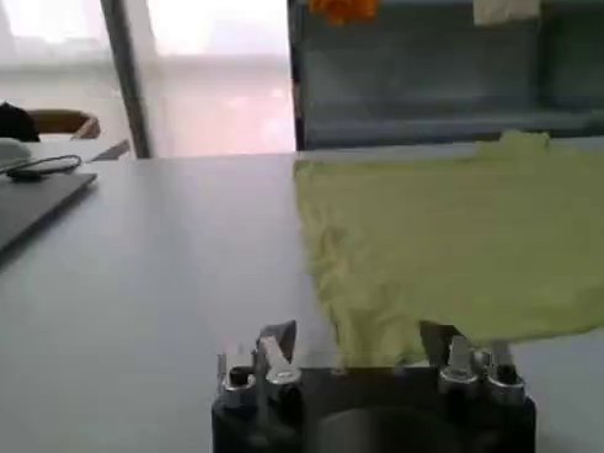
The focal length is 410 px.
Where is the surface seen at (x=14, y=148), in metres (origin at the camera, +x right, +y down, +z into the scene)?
(-0.485, -0.132, 0.727)

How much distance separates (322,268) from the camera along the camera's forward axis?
312 mm

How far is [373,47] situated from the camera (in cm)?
145.3

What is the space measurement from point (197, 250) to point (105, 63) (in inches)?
65.46

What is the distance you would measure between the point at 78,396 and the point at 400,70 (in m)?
1.513

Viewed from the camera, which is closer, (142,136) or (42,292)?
(42,292)

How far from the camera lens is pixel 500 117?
123.1 cm

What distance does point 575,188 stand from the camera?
443 mm

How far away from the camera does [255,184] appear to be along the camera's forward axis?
0.536m

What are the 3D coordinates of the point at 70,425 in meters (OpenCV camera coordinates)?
(-0.109, 0.094, 0.200)

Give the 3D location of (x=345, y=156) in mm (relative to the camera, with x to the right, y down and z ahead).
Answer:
(69, -110, 640)

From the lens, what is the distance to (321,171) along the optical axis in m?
0.552

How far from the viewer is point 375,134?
120.1 cm

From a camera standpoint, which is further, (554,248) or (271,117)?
(271,117)

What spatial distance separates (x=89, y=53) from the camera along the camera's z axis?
169.9 centimetres

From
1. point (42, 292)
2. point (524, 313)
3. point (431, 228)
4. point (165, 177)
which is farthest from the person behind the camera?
point (165, 177)

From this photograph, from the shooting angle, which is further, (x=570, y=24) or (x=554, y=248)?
(x=570, y=24)

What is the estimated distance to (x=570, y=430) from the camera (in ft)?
0.558

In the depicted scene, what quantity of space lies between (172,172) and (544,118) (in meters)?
1.153

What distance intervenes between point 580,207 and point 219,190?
0.411m

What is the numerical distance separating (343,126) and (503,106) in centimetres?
62.0

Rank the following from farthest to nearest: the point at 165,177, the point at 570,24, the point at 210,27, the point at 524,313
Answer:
the point at 210,27 → the point at 570,24 → the point at 165,177 → the point at 524,313

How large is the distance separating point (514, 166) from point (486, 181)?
0.271ft
